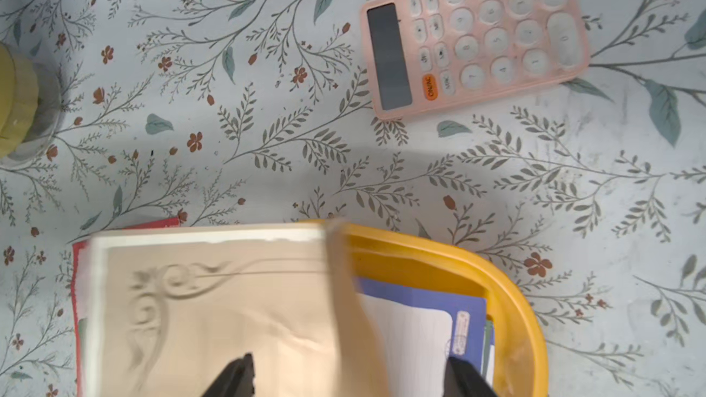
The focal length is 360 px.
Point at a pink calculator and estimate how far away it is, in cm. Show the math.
Position in the image: (473, 34)
Endpoints: (366, 60), (579, 8)
Size in the image = √((579 − 366)² + (60 − 8)²) = 219 px
Physical size ≈ 14.3 cm
Depth = focal length × physical size ÷ size in the image = 360 × 14.3 ÷ 219 = 23.5 cm
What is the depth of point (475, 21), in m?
0.250
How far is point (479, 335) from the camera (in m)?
0.219
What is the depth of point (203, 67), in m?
0.328
